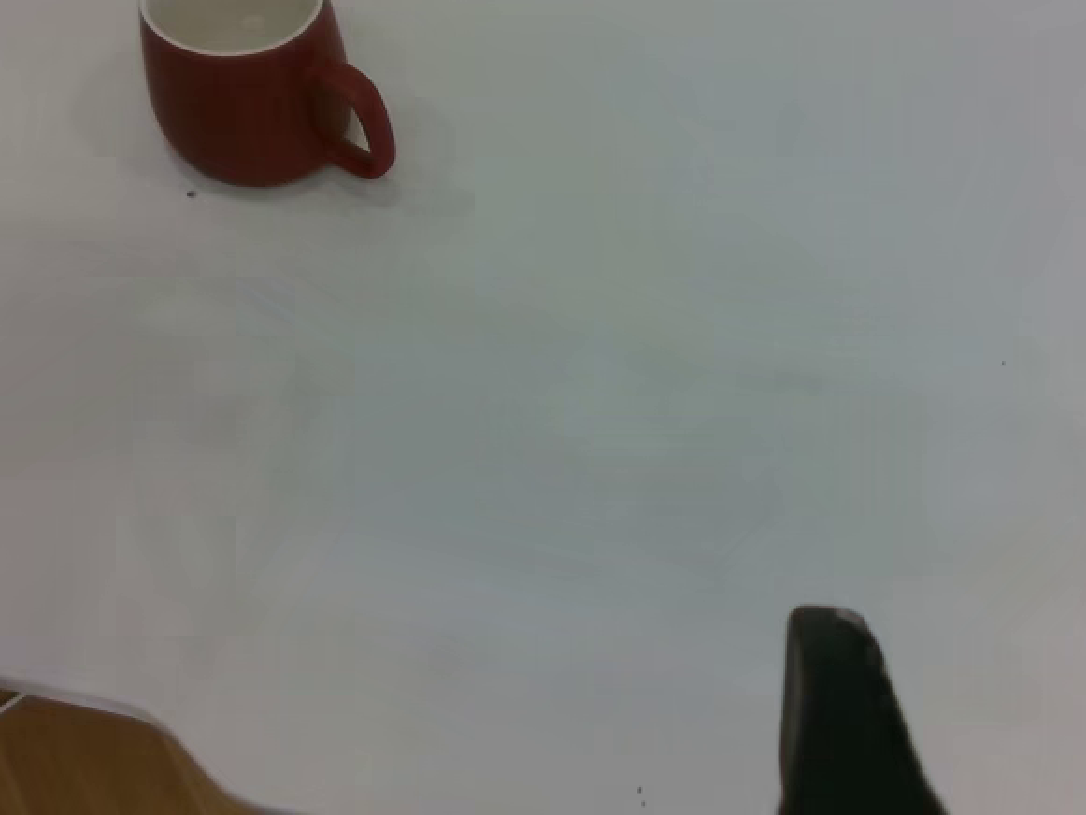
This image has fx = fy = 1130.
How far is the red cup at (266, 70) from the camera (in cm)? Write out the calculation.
True span ≈ 9.8 cm
Edge pixels: (160, 123), (339, 34)
Span in the image = √((339 - 160)² + (123 - 34)²) = 200 px
Depth = focal length · true span / span in the image = 1130 · 9.8 / 200 = 55.4 cm
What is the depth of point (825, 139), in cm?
63.5
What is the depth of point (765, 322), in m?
0.569
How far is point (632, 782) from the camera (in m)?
0.452
